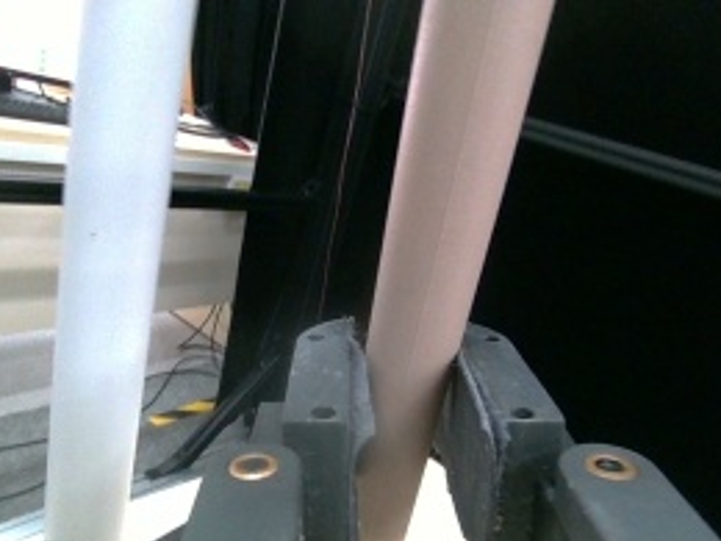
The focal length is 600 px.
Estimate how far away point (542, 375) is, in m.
1.280
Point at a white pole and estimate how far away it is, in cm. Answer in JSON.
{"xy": [134, 31], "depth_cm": 10.2}
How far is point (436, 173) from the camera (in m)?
0.078
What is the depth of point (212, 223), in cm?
180.6
